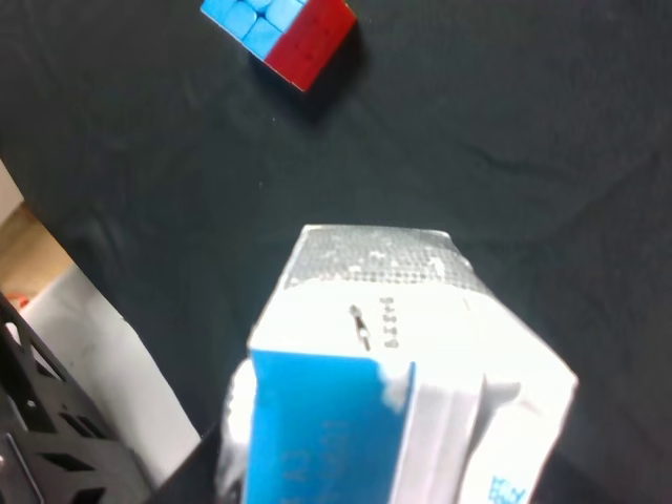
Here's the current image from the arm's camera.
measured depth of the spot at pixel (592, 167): 35.5 centimetres
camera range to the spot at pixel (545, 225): 36.0 centimetres
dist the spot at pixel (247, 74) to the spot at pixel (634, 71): 23.4 centimetres
